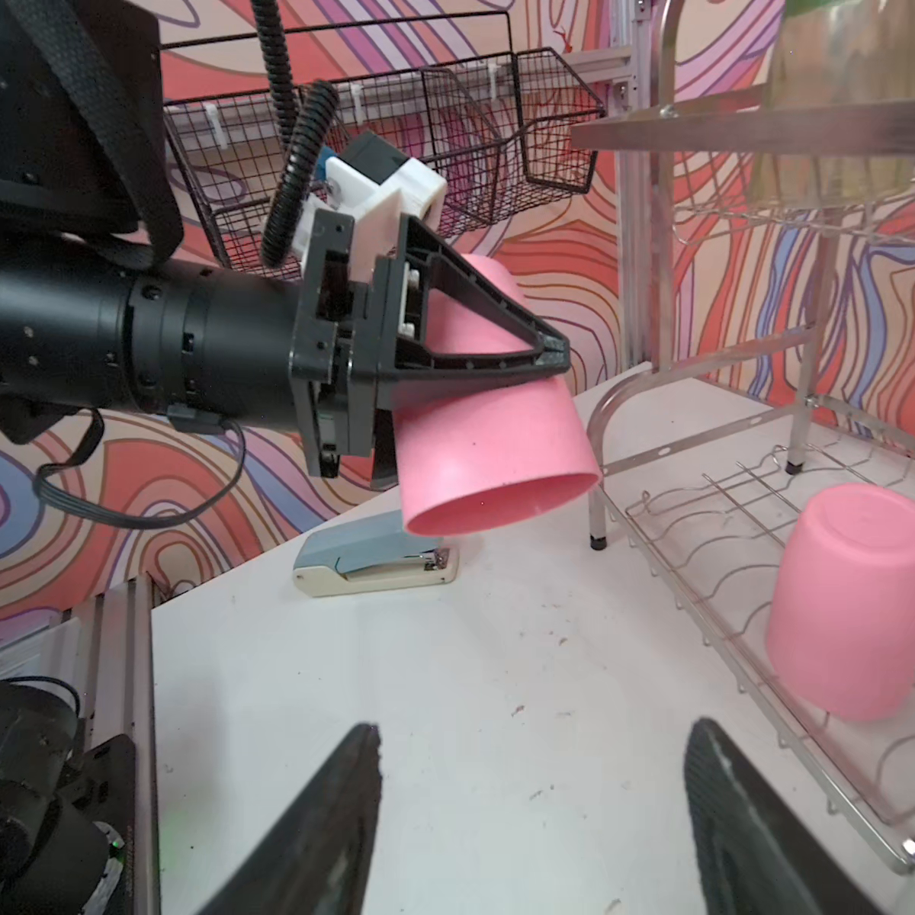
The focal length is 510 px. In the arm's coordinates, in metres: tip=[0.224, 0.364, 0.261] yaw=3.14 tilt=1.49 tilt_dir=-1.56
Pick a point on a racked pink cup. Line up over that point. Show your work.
Racked pink cup: at (852, 603)
Where the gripper would land: below the picture
Offset right in the picture ≈ 0.149 m
Offset up in the picture ≈ 0.122 m
Picture right, in the arm's axes = (cos(yaw), sin(yaw)) = (cos(3.14), sin(3.14)) = (-1.000, 0.002)
Picture up, in the arm's axes = (-sin(yaw), cos(yaw)) = (-0.002, -1.000)
Move = offset right × picture right + offset up × picture up = 0.149 × (-1.000, 0.002) + 0.122 × (-0.002, -1.000) = (-0.149, -0.122) m
Goal = tip + move = (0.224, 0.364) + (-0.149, -0.122) = (0.075, 0.242) m
Distance to move = √((-0.149)² + (-0.122)²) = 0.193 m
Lined up to begin with (within 0.02 m)? 0.193 ≥ 0.02, so no
